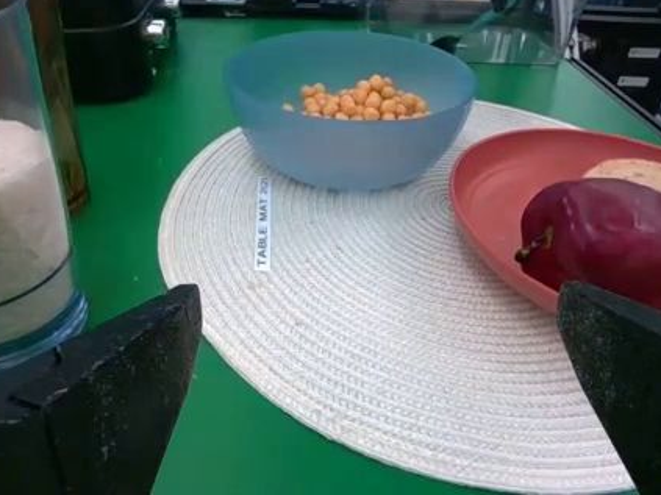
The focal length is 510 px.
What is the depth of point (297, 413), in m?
0.214
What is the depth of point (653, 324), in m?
0.081
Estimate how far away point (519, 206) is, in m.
0.331
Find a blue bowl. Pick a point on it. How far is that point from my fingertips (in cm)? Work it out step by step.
Where the fingertips would meet: at (381, 307), depth: about 11.0 cm
Blue bowl: at (335, 153), depth: about 30.3 cm
Ahead = object depth - fingertip depth = 30.3 - 11.0 = 19.3 cm
Right of the fingertips: about -1.0 cm
Down from the fingertips: about -5.8 cm
Total distance = sqrt(ahead^2 + right^2 + down^2) = sqrt(19.3^2 + (-1.0)^2 + (-5.8)^2) = 20.2 cm
